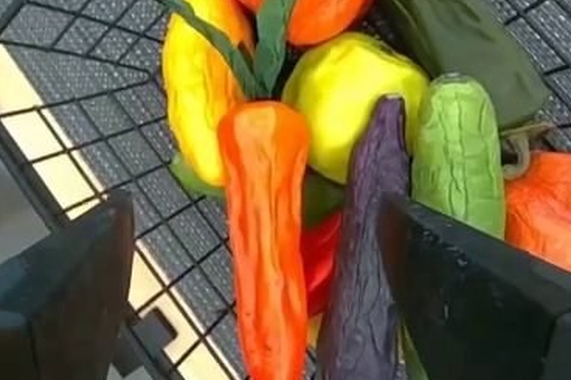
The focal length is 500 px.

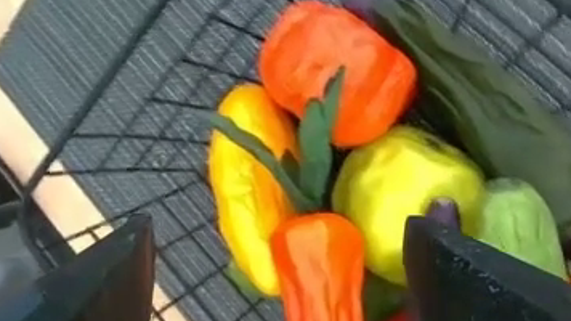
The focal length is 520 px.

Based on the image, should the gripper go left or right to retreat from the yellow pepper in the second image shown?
left
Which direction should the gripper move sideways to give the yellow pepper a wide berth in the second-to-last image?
right
